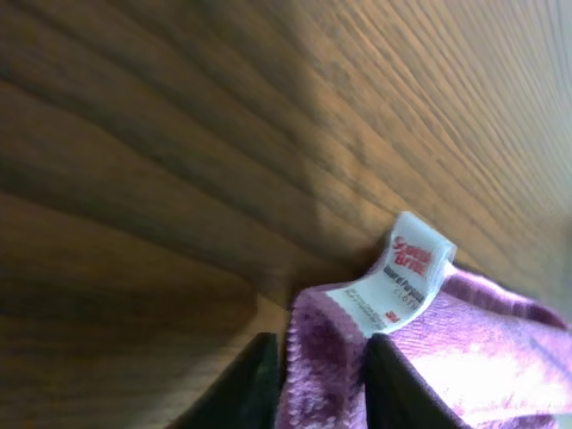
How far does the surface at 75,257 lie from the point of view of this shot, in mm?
approximately 78 mm

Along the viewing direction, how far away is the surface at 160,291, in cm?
approximately 9.0 cm

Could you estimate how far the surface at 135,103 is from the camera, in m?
approximately 0.081 m

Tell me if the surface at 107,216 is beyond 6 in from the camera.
no

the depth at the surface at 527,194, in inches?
approximately 10.0 in

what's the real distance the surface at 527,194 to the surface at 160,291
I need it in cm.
approximately 25.7 cm

